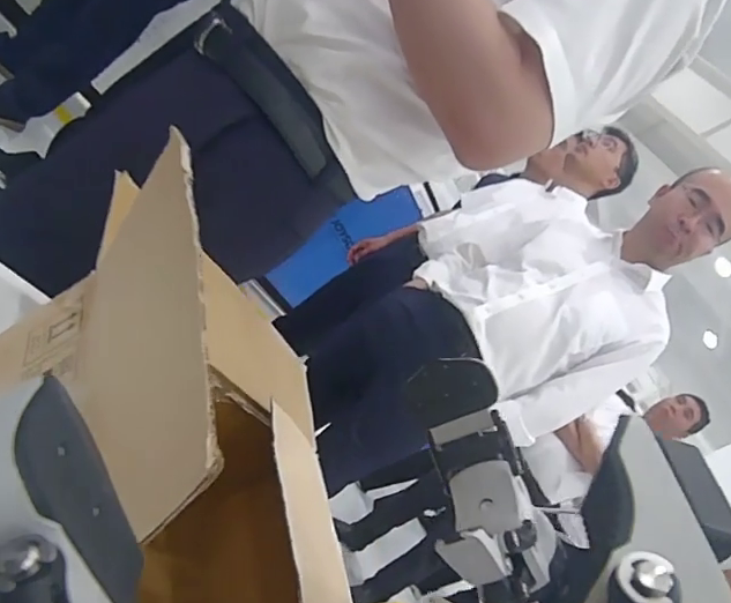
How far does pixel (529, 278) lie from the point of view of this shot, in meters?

The camera is 1.283 m from pixel (529, 278).

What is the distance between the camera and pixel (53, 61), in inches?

Its depth is about 66.8 in.

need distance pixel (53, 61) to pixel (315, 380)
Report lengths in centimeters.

About 125.6 cm, straight-line.

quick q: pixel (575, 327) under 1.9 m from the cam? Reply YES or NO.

YES

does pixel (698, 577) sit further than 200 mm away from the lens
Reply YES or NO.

NO

